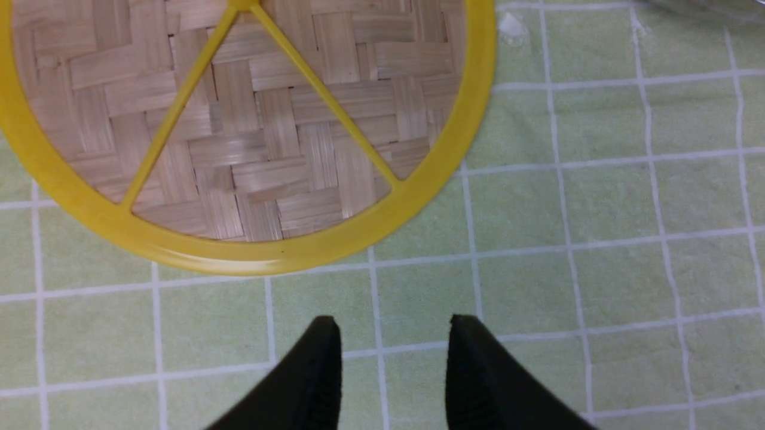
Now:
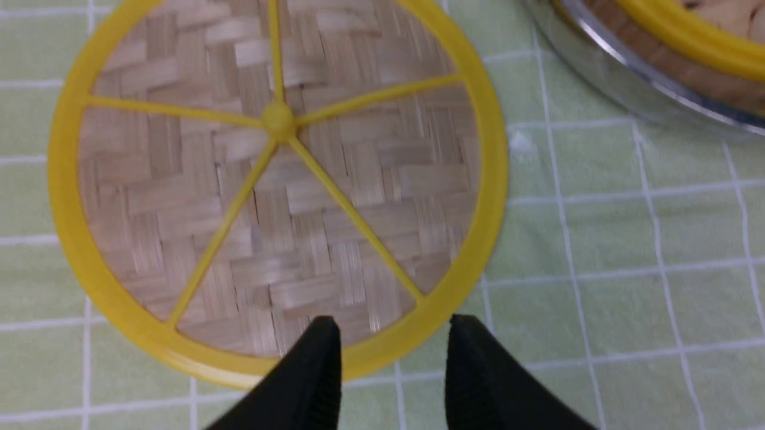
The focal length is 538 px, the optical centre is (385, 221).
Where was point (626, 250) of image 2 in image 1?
[614, 139]
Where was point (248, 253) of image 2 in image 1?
[208, 132]
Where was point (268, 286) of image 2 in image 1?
[230, 168]
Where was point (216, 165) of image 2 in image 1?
[169, 35]
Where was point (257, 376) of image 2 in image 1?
[223, 262]
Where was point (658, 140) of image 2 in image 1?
[655, 22]
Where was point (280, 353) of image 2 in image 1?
[245, 239]
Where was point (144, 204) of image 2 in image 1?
[90, 76]
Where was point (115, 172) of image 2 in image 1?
[55, 40]
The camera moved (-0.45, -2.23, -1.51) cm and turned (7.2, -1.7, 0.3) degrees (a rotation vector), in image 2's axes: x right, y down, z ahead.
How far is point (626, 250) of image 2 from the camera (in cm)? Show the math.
In image 1: (614, 139)
Lens distortion: small
Without the rotation = (614, 139) rotated by (-7.2, 1.7, -0.3) degrees = (630, 205)
Disparity in y = 205 - 250 = -45 px
Pixels from centre = 205 - 221 = -16 px
Depth = (focal length · move down - pixels from centre · move ahead) / disparity = (538 · (-2.23) - (-16) · (-1.51)) / (-45) = (-1199.74 - 24.16) / (-45) = -1223.9 / (-45) = 27.2 cm
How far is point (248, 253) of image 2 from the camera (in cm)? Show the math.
In image 1: (208, 132)
Lens distortion: small
Without the rotation = (208, 132) rotated by (-7.2, 1.7, -0.3) degrees = (227, 202)
Disparity in y = 202 - 253 = -51 px
Pixels from centre = 202 - 221 = -19 px
Depth = (focal length · move down - pixels from centre · move ahead) / disparity = (538 · (-2.23) - (-19) · (-1.51)) / (-51) = (-1199.74 - 28.69) / (-51) = -1228.43 / (-51) = 24.1 cm
